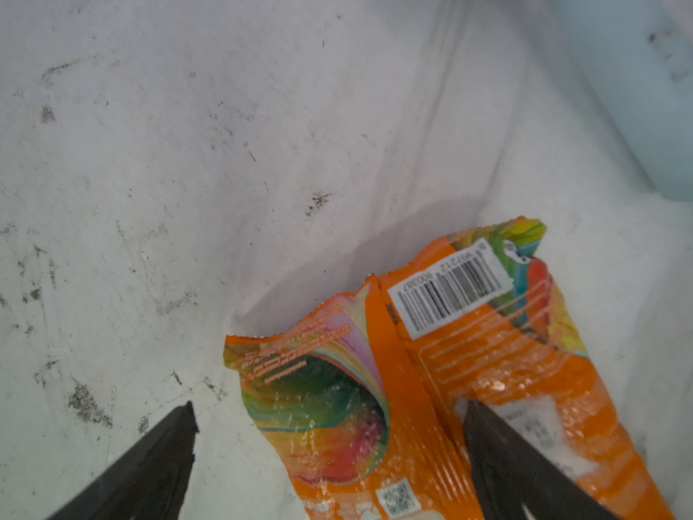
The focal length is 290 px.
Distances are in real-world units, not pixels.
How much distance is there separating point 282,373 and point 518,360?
0.260ft

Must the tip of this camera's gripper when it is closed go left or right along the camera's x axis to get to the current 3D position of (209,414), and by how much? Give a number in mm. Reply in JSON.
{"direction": "left", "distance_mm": 62}

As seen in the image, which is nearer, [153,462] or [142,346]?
[153,462]

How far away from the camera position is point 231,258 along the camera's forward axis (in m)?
0.136

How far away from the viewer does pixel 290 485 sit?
14.1 centimetres

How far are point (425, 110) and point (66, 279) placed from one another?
0.636 feet

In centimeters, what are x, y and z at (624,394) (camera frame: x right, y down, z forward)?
(11.3, 5.1, 12.8)

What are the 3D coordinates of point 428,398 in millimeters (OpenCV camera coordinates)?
(26, 41, 97)

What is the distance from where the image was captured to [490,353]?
0.097 meters

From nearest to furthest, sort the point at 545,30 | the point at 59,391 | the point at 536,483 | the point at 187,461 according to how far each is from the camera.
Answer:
the point at 536,483
the point at 187,461
the point at 545,30
the point at 59,391

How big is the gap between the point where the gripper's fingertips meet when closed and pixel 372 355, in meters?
0.024

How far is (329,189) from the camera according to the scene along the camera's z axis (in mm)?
131

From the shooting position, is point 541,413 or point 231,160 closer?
point 541,413

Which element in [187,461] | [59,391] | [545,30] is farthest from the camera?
[59,391]

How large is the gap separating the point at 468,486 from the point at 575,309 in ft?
0.260

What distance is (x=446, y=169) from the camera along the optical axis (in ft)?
0.421

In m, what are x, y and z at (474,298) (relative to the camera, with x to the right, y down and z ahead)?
(0.040, 0.011, 0.097)

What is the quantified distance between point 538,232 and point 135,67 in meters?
0.188

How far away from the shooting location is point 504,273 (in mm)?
98

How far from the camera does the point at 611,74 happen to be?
0.104 metres

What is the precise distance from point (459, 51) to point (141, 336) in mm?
193

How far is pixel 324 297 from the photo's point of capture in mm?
135

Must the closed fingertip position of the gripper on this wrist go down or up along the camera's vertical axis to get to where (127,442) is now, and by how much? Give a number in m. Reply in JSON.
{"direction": "down", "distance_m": 0.039}

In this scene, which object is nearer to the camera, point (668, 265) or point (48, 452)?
point (668, 265)

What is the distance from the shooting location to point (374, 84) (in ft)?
0.419

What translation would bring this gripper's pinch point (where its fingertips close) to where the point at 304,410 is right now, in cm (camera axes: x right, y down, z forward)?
(-0.9, 0.3, 1.1)

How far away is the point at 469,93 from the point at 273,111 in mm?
86
